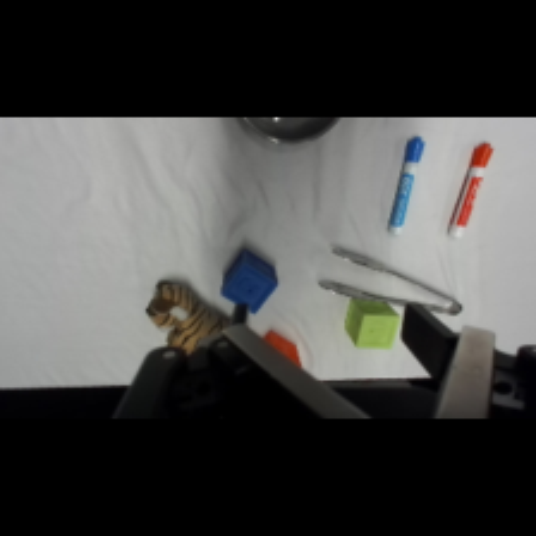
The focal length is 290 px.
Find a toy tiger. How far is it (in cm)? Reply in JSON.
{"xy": [185, 317], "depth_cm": 43.2}
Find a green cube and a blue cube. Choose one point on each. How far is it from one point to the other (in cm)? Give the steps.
Green cube: pixel (372, 324), depth ≈ 41.8 cm
Blue cube: pixel (250, 281), depth ≈ 38.3 cm
Offset across the image ≈ 18.5 cm
Depth offset = 41.8 - 38.3 = 3.5 cm
Distance = √(offset across the image² + depth offset²) = √(18.5² + 3.5²) = 18.8 cm
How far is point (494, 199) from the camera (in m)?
0.414
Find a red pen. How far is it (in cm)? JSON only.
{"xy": [470, 187], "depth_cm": 39.2}
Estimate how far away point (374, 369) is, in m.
0.514
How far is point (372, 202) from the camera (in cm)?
40.2
